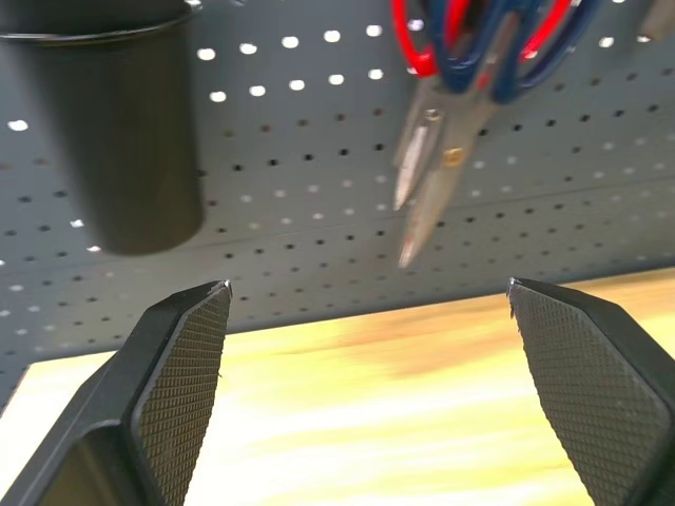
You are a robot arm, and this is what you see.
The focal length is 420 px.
Operator: distance pixel (358, 141) and pixel (249, 36)
In mm, please. Leave out the unit.
Robot: 89
Operator: ok so pixel (358, 141) and pixel (343, 251), which one is further away from the camera in this shot
Robot: pixel (343, 251)
Operator: Estimate the distance from the camera to pixel (249, 36). In mm, please. Leave out the unit.
Robot: 221
Operator: Next: pixel (379, 435) or pixel (251, 46), which is closer to the camera?
Robot: pixel (251, 46)
Operator: Check: pixel (24, 183) nearer than 370 millimeters to camera? Return a boolean.
Robot: true
